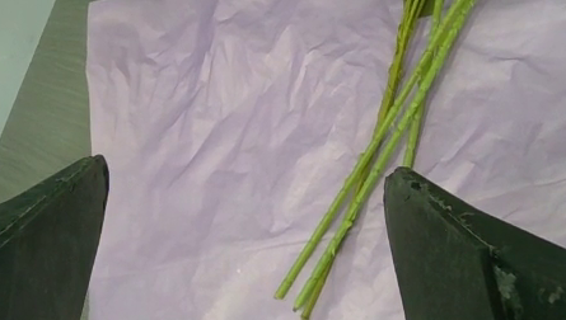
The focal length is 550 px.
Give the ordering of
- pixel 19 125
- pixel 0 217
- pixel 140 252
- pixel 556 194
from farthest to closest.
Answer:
pixel 19 125, pixel 140 252, pixel 556 194, pixel 0 217

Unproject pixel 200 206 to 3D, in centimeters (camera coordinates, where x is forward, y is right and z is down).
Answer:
(42.7, -6.5, 3.5)

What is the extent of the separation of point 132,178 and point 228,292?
161 mm

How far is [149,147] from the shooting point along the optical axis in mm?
488

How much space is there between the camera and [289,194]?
374 millimetres

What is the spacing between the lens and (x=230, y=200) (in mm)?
407

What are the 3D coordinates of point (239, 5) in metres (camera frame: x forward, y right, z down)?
(0.435, -0.036, -0.125)

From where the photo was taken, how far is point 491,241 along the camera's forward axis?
3.69 inches

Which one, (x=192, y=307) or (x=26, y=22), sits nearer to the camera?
(x=192, y=307)

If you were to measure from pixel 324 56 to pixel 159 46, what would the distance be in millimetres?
195

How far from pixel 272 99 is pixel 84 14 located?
368mm

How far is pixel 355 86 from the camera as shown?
35.9cm

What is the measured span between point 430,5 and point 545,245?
0.266m

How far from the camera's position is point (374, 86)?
0.351 m

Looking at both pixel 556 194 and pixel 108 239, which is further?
pixel 108 239

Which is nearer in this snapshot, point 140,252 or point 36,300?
point 36,300

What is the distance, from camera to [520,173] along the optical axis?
279 mm

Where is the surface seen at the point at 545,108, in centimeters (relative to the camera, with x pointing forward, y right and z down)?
(27.9, 13.0, -2.6)

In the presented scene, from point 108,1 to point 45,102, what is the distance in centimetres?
19.9

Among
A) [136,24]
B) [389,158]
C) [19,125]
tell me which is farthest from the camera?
[19,125]

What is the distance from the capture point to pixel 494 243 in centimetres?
9.4

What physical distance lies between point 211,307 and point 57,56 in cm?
43.1

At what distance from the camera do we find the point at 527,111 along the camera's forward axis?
286 millimetres
